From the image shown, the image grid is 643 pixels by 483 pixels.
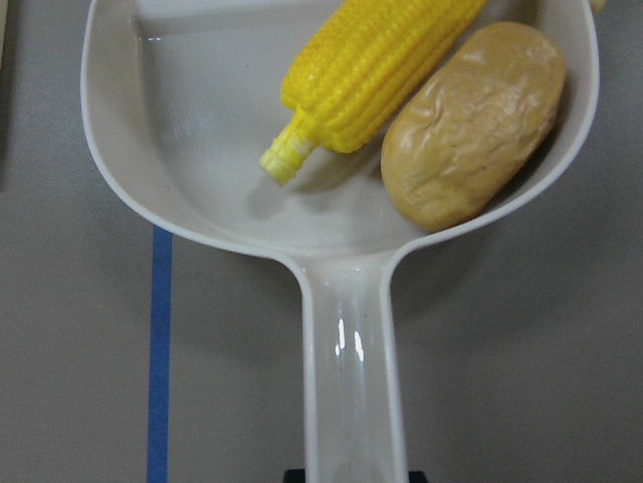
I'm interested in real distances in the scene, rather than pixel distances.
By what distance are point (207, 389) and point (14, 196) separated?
14.8 cm

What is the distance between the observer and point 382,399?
5.91 inches

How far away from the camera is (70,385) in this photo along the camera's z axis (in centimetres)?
23.0

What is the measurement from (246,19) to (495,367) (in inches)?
8.53

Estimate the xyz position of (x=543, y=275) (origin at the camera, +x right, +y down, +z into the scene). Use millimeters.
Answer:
(104, 15, 220)

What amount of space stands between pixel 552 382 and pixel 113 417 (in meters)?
0.207

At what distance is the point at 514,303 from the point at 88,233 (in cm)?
21.5

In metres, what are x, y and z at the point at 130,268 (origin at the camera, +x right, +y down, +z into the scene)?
(-0.097, 0.012, 0.237)

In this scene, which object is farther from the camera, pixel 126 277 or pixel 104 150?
pixel 126 277

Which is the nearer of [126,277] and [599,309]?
[599,309]

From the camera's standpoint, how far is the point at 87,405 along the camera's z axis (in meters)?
0.227

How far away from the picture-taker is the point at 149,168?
23.1 centimetres

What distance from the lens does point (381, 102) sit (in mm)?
204

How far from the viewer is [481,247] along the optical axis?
0.225 meters

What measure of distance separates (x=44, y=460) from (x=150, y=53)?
8.35 inches

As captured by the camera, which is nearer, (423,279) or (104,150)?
(104,150)

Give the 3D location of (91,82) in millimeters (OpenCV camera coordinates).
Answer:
(-106, -75, 215)

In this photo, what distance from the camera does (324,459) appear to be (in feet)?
0.467

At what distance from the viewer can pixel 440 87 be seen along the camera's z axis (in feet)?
0.613

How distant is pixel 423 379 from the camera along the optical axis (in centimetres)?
21.7

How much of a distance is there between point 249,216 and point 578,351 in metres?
0.166
